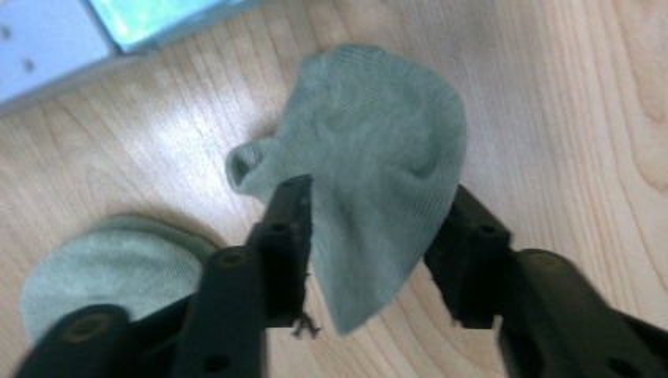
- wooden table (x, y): x=567, y=101
